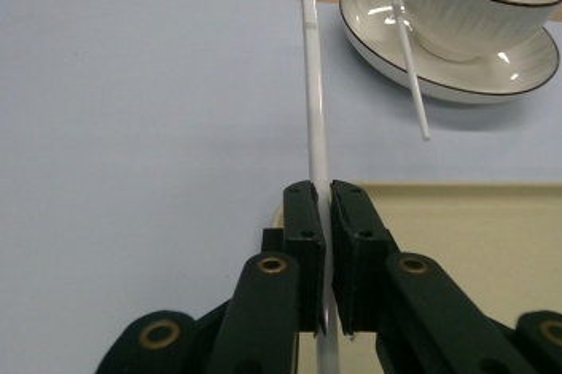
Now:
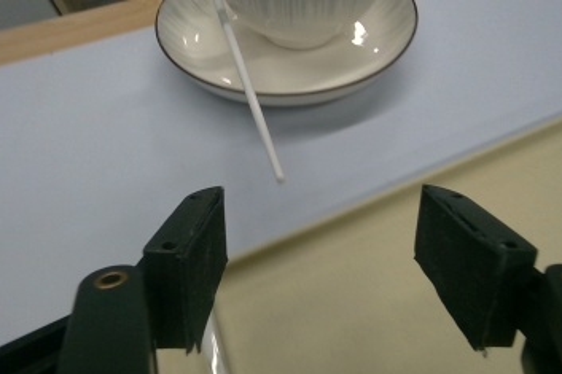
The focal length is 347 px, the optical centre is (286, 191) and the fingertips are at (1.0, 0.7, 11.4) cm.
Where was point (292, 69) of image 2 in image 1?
[435, 72]
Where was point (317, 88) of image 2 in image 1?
[460, 88]
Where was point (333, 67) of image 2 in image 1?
[471, 81]
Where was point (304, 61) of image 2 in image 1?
[446, 69]
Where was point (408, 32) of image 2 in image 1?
[548, 72]
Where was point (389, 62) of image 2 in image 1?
[524, 90]
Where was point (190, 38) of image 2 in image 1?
[358, 20]
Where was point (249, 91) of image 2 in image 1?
[411, 67]
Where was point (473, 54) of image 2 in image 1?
out of view
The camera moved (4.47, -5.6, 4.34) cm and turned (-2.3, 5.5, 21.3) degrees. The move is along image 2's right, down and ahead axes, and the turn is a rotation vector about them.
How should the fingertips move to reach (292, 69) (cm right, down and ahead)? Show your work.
Match in image 1: (435, 72)
Lens distortion: small
Without the rotation = (435, 72) rotated by (2.3, -5.5, -21.3) degrees = (345, 21)
Parallax in x = 345 - 292 = 53 px
Pixels from centre = 345 - 286 = 59 px
Depth = (focal length * move right - pixels from centre * move ahead) / parallax = (347 * 4.47 - 59 * 4.34) / 53 = (1551.09 - 256.06) / 53 = 1295.03 / 53 = 24.4 cm
Right of the camera = (x - centre x) * depth / focal length = (292 - 286) * 24.4 / 347 = 0.4 cm
Down from the camera = (y - centre y) * depth / focal length = (69 - 191) * 24.4 / 347 = -8.6 cm
From the fingertips = (right, down, depth) - fingertips = (0.4, -8.6, 24.4) - (1.0, 0.7, 11.4) = (-0.6, -9.3, 13.0) cm
Would closing now pinch that exact spot? no
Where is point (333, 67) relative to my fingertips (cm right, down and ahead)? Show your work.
Match in image 1: (471, 81)
Lens distortion: small
Without the rotation = (471, 81) rotated by (2.3, -5.5, -21.3) degrees = (381, 18)
Parallax in y = 18 - 67 = -49 px
Pixels from centre = 18 - 191 = -173 px
Depth = (focal length * move down - pixels from centre * move ahead) / parallax = (347 * (-5.6) - (-173) * 4.34) / (-49) = (-1943.2 - (-750.82)) / (-49) = -1192.38 / (-49) = 24.3 cm
Right of the camera = (x - centre x) * depth / focal length = (333 - 286) * 24.3 / 347 = 3.3 cm
Down from the camera = (y - centre y) * depth / focal length = (67 - 191) * 24.3 / 347 = -8.7 cm
From the fingertips = (right, down, depth) - fingertips = (3.3, -8.7, 24.3) - (1.0, 0.7, 11.4) = (2.3, -9.4, 12.9) cm
Would closing now pinch that exact spot? no
